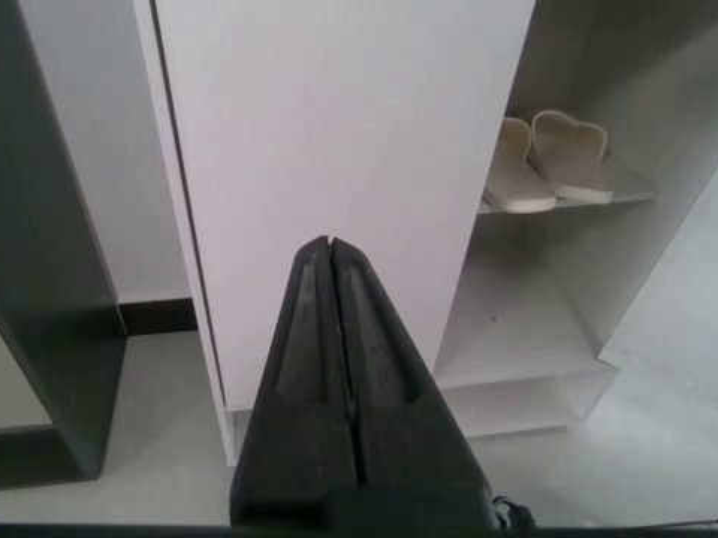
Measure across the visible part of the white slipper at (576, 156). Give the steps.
Physical size ≈ 8.3 cm
Edge pixels: (530, 156), (603, 156)
Size in the image = 603 - 530 = 73 px
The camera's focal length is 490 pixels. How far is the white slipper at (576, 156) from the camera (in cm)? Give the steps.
Distance from the camera = focal length · physical size / size in the image = 490 · 8.3 / 73 = 55.7 cm
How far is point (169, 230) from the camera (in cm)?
72.1
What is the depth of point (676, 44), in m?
0.473
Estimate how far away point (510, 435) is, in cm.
68.4
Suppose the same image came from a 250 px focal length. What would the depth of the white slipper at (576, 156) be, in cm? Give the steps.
Distance from the camera = focal length · physical size / size in the image = 250 · 8.3 / 73 = 28.4 cm
